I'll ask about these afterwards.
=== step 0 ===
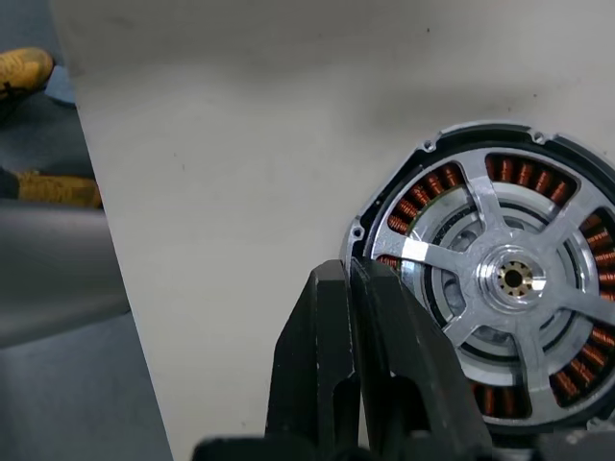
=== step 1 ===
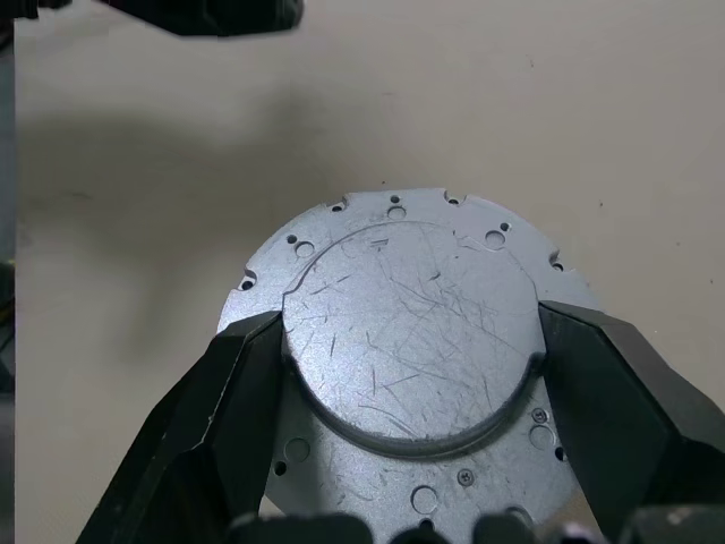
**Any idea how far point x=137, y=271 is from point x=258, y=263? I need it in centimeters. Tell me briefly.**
6.0 cm

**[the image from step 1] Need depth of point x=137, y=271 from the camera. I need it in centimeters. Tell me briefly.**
Point x=137, y=271 sits about 14.5 cm away.

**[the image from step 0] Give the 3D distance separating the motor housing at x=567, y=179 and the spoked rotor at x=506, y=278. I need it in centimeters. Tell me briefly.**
~3.7 cm

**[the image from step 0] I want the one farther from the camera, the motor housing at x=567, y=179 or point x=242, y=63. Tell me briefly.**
point x=242, y=63

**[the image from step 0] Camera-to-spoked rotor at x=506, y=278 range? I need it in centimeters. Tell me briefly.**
Looks like 10.8 cm.

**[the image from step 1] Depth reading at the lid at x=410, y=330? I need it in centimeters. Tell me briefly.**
9.5 cm from the camera.

